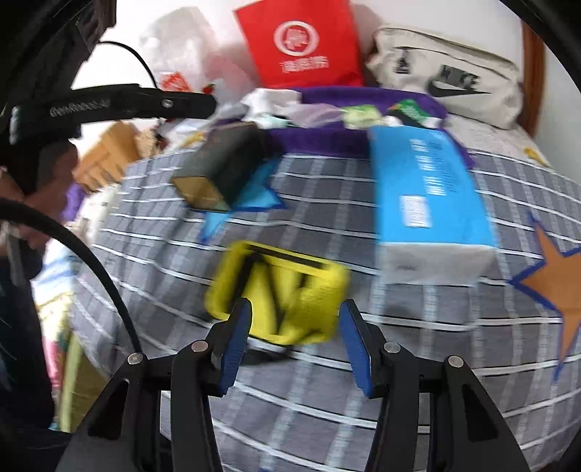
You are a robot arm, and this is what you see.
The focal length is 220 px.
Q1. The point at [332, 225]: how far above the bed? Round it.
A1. It's 0.00 metres up.

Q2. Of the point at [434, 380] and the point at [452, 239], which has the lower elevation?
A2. It's the point at [452, 239].

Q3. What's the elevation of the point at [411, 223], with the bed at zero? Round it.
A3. Its height is 0.06 metres.

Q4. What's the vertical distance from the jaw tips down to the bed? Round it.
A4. The tips are 0.04 metres up.

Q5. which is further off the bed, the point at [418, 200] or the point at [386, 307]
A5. It's the point at [418, 200].

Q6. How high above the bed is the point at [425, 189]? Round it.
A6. It's 0.06 metres up.

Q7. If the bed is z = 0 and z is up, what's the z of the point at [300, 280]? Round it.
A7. Its height is 0.02 metres.

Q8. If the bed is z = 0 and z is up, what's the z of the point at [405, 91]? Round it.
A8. Its height is 0.03 metres.

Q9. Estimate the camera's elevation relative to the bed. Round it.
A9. The camera is at 0.17 metres.

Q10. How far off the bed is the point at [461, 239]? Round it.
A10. It's 0.06 metres up.

